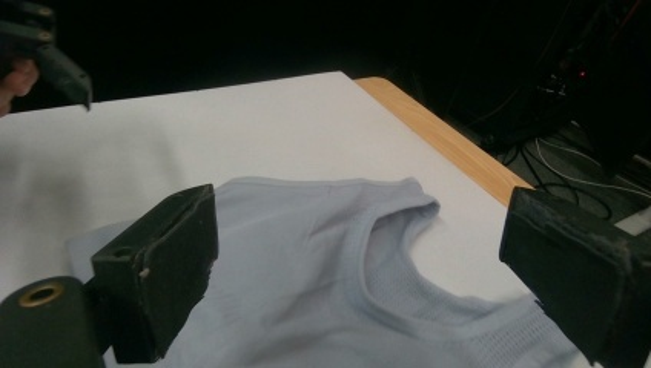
How much more distant than the point at x=45, y=68 is the point at x=588, y=48? A rough figure will do. Write numbers in words.
fifty-five inches
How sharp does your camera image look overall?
Slightly soft and grainy
What is the distance between the camera and the point at x=424, y=220? A rough figure will do. Write numbers in words.
thirteen inches
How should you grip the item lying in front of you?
Gently pinch an edge of the fabric
How far is the neckline at x=384, y=253 beyond the point at x=525, y=270 as seen from the camera? A rough figure will do. Write numbers in words.
eight inches
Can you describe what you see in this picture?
A pale blue-grey garment lies on a white surface between dark gripper jaws, with another dark gripper at the upper left and cables in the dark background.
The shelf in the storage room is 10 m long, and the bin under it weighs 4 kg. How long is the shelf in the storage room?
The shelf in the storage room is 10 m long.
Checking: how far is the point at x=442, y=178 from my camera right now? A rough figure will do. Write numbers in words.
sixteen inches
